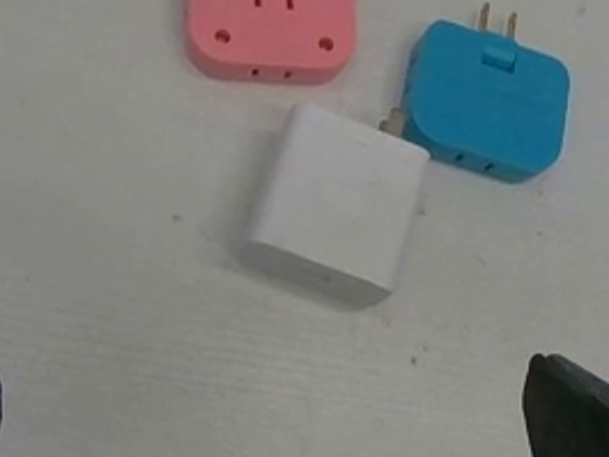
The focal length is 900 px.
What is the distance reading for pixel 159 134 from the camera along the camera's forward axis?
33.2cm

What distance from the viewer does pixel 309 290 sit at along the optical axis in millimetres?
329

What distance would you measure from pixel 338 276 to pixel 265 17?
0.344 feet

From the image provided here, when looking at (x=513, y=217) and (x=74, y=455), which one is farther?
(x=513, y=217)

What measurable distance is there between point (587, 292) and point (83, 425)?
0.652ft

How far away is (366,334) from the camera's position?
33.0 centimetres

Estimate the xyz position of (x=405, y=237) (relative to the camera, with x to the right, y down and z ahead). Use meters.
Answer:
(0.035, 0.003, 0.312)

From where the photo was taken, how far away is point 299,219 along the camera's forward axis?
30.4cm

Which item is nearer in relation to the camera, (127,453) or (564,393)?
(564,393)

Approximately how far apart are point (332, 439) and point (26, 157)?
0.484ft

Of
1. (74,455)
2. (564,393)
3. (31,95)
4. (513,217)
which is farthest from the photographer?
(513,217)

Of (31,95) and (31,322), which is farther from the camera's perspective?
(31,95)

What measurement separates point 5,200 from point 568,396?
0.238 meters

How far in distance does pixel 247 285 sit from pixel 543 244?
0.399ft

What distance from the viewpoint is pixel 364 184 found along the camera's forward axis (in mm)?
313

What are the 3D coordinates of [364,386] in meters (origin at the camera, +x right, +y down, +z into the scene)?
(0.022, 0.057, 0.324)

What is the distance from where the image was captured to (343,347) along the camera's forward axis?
32.7 centimetres

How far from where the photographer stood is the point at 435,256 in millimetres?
345

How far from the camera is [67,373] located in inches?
11.90

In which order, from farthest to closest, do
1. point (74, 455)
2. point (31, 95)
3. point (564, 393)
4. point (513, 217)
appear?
1. point (513, 217)
2. point (31, 95)
3. point (74, 455)
4. point (564, 393)

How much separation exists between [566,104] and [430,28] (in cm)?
6.3

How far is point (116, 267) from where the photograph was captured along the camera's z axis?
0.315 m

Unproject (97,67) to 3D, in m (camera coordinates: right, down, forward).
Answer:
(-0.077, -0.060, 0.334)
